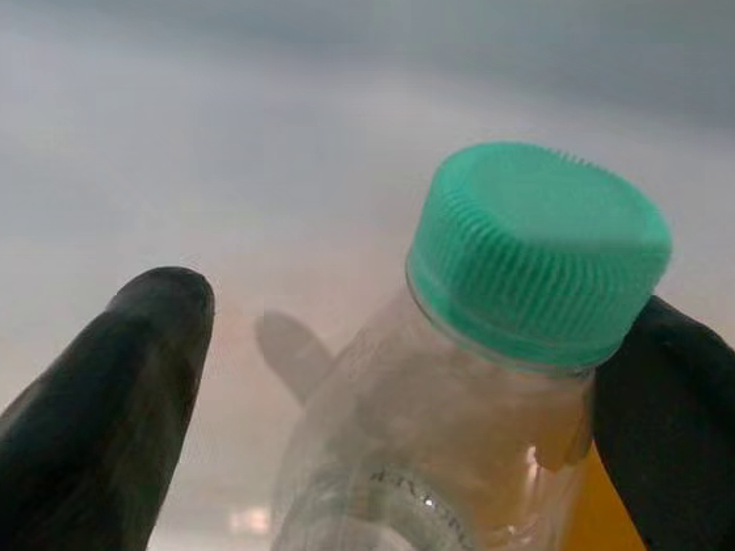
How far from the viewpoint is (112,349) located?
2.63 inches

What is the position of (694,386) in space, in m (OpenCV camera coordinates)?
(0.044, 0.015, 0.072)

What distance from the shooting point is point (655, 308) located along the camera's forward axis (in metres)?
0.088

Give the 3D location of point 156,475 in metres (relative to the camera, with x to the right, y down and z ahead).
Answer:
(-0.029, 0.028, 0.072)

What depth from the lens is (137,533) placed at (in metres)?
0.070

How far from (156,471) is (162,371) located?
0.014 m

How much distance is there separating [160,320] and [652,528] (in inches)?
3.04

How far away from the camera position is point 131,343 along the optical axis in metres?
0.068

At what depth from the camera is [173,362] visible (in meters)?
0.075

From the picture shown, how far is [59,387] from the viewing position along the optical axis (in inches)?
2.43

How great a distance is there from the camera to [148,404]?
0.067 m

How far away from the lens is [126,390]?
63 mm

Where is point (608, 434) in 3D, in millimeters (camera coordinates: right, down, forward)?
(37, 25, 84)

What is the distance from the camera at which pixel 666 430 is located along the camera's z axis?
0.075 m
